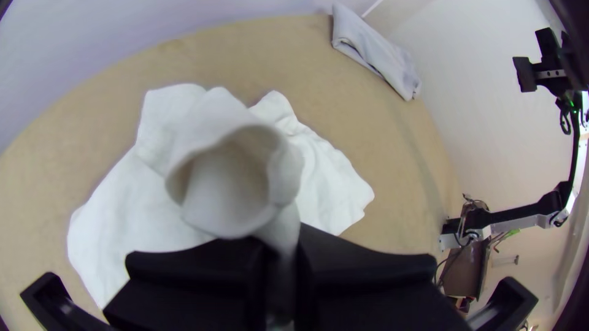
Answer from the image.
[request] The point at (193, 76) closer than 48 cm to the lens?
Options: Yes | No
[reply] Yes
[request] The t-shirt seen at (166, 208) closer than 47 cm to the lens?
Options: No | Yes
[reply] Yes
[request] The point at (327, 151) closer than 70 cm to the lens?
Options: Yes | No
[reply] Yes
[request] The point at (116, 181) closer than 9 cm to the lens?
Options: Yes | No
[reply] No
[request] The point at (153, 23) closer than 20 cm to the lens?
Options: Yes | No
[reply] No
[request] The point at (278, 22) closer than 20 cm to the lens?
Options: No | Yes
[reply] No
